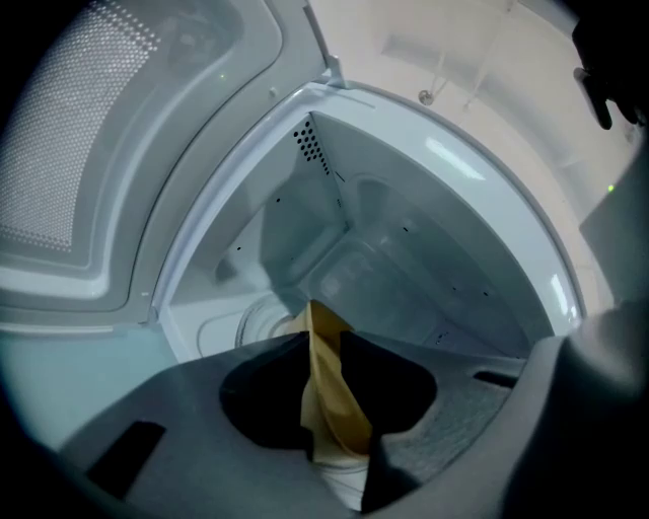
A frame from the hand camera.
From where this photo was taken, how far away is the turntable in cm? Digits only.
15.0

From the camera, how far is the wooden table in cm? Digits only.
No wooden table in view

